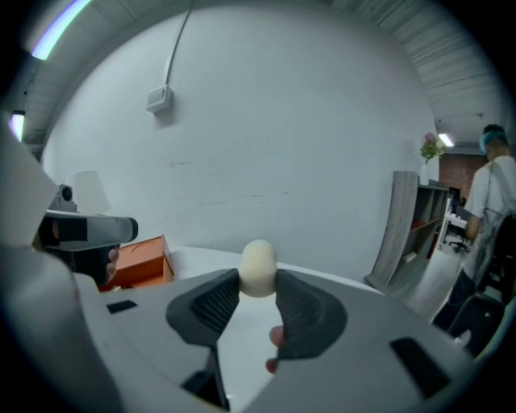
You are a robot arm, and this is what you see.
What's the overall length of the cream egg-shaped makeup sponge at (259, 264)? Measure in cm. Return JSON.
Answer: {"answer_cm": 4.7}
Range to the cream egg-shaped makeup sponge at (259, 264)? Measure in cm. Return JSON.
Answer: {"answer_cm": 8.7}
